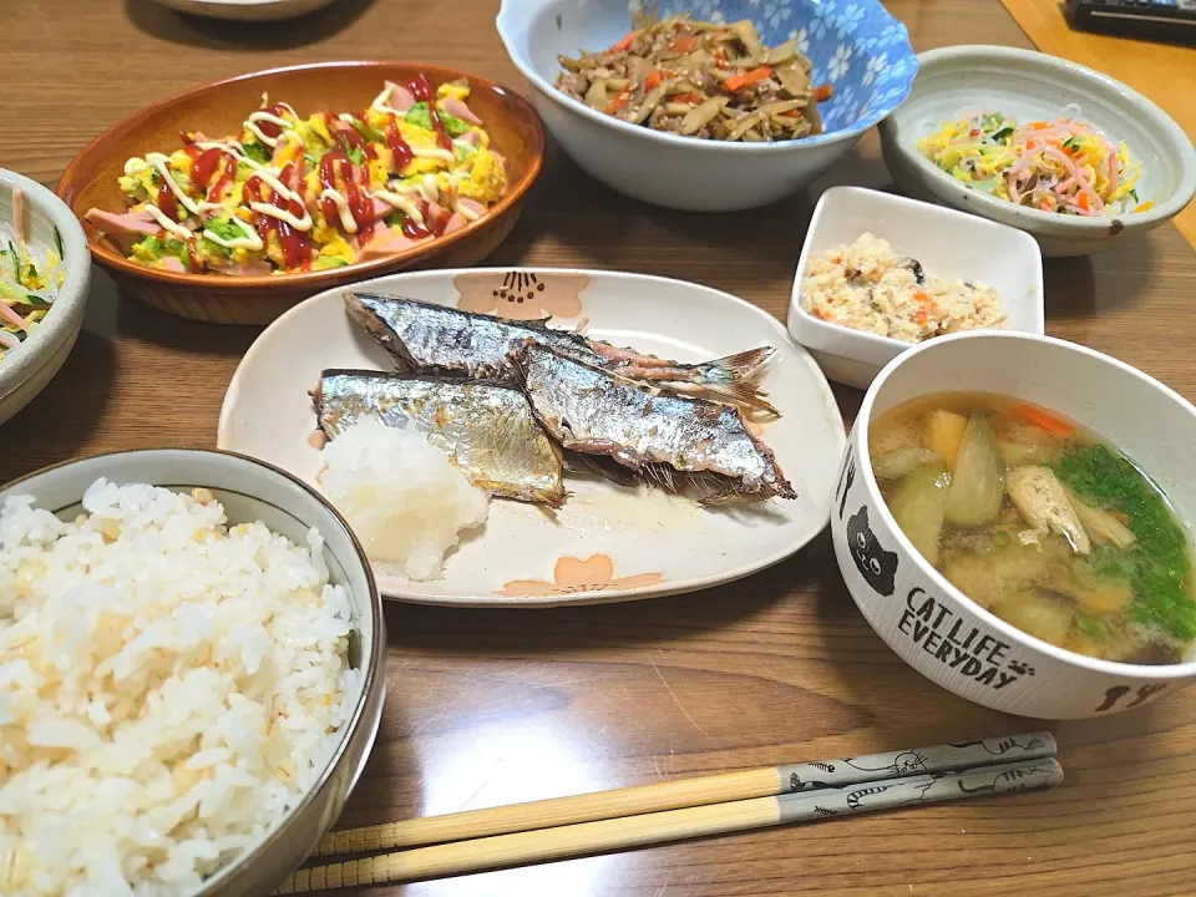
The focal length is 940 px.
Query: which is deeper the oval ceramic plate at x=597, y=508 or the wooden chopstick at x=685, y=796
Answer in a sentence.
Result: Between the oval ceramic plate at x=597, y=508 and the wooden chopstick at x=685, y=796, the object deeper in the scene is the oval ceramic plate.
Query: which is deeper the green vegetable in soup at x=977, y=477 or the square white bowl at x=938, y=259
Answer in a sentence.
Result: Between the green vegetable in soup at x=977, y=477 and the square white bowl at x=938, y=259, the object deeper in the scene is the square white bowl.
Query: which is deeper the spot at pixel x=414, y=14 or the spot at pixel x=19, y=515
Answer in a sentence.
Result: Between the spot at pixel x=414, y=14 and the spot at pixel x=19, y=515, the object deeper in the scene is the spot at pixel x=414, y=14.
Query: which is deeper the spot at pixel x=130, y=466 or the spot at pixel x=1195, y=329
Answer in a sentence.
Result: Between the spot at pixel x=130, y=466 and the spot at pixel x=1195, y=329, the object deeper in the scene is the spot at pixel x=1195, y=329.
Query: Checking: how far is the spot at pixel x=130, y=466 from the wooden chopstick at x=685, y=796? Answer in a sentence.
Result: The spot at pixel x=130, y=466 and the wooden chopstick at x=685, y=796 sit about 18.6cm from each other.
Query: Work out how far the square white bowl at x=938, y=259 is from the oval ceramic plate at x=597, y=508. Answer in a sentence.
Result: The vector from the square white bowl at x=938, y=259 to the oval ceramic plate at x=597, y=508 has a length of 19.4cm.
